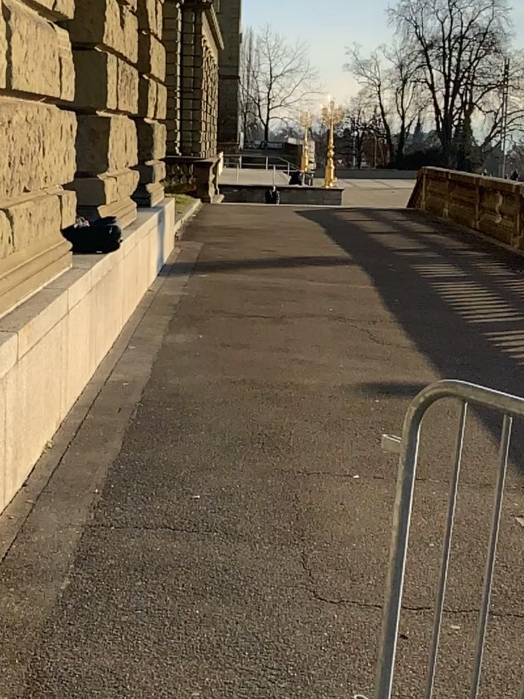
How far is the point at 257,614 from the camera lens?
3748 millimetres

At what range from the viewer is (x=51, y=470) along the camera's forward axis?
197 inches

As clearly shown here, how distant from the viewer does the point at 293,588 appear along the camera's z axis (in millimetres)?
3951

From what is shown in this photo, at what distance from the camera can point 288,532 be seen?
14.6 feet

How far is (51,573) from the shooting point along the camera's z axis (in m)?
3.97
